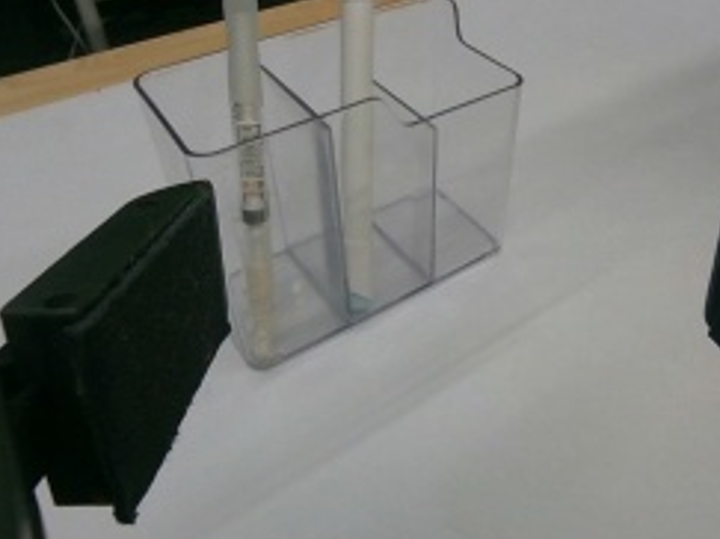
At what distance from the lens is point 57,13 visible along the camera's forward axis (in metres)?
1.68

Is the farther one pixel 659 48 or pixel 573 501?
pixel 659 48

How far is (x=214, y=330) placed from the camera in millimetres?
100

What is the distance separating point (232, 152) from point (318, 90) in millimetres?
76

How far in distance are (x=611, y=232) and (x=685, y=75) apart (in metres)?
0.18

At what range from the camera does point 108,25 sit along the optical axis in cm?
209.1

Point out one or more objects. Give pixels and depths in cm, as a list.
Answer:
- holder [445,146]: 23.2 cm
- white pen [247,116]: 23.1 cm

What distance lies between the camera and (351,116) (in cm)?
20.1

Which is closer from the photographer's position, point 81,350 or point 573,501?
point 81,350

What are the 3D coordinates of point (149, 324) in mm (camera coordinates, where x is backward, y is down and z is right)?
(-81, 7, -25)

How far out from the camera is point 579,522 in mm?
202

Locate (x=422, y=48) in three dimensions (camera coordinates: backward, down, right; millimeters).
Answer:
(-270, -94, 27)

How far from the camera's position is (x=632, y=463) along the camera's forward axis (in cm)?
21.5

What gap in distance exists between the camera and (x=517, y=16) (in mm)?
482

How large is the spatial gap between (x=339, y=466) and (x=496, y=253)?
12.5 cm

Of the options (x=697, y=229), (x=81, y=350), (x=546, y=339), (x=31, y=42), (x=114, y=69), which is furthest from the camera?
(x=31, y=42)

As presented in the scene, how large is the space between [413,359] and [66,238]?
18.4 cm

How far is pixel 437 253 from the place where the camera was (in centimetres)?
26.8
